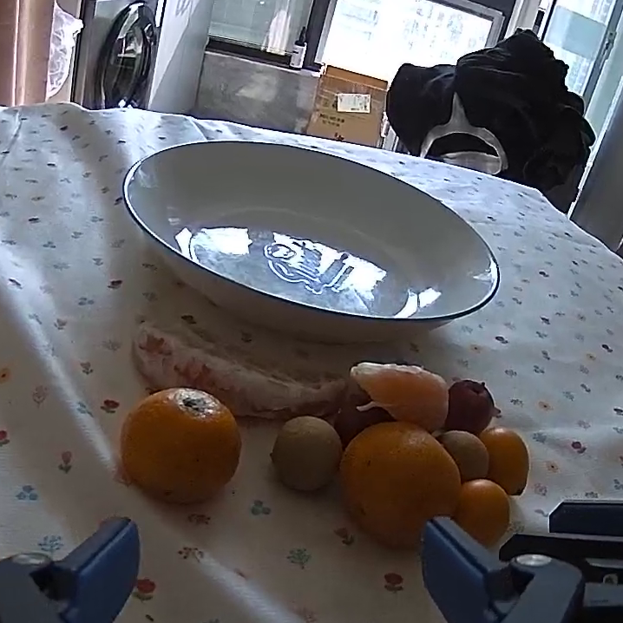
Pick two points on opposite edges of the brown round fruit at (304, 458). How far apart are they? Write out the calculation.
Real span ≈ 2.7 cm
Edges: (294, 490), (318, 418)
Span in the image = sqrt((318 - 294)^2 + (490 - 418)^2) = 76 px
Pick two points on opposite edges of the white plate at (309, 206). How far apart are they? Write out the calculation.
Real span ≈ 19.5 cm
Edges: (125, 179), (485, 305)
Span in the image = sqrt((485 - 125)^2 + (305 - 179)^2) = 381 px
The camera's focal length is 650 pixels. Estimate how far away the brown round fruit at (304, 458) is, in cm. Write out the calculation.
Depth = focal length * real span / span in the image = 650 * 2.7 / 76 = 23.1 cm
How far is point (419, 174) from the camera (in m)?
0.568
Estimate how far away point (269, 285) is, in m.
0.331
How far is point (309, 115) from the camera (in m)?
2.723
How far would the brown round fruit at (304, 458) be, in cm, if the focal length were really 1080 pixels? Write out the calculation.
Depth = focal length * real span / span in the image = 1080 * 2.7 / 76 = 38.4 cm
